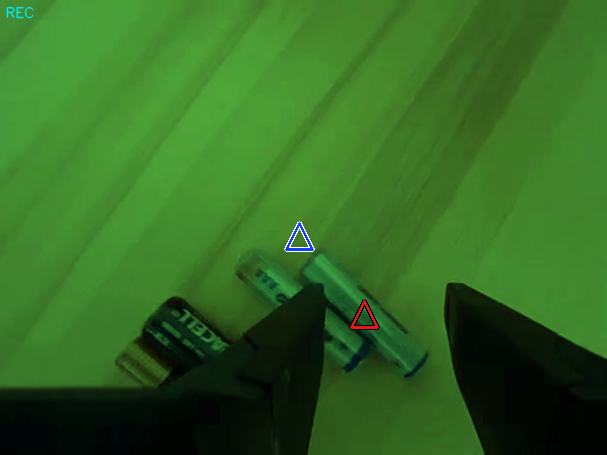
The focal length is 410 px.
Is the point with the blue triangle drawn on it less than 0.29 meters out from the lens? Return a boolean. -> True
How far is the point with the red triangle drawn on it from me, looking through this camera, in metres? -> 0.112 meters
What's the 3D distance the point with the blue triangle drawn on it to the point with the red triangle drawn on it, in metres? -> 0.031 meters
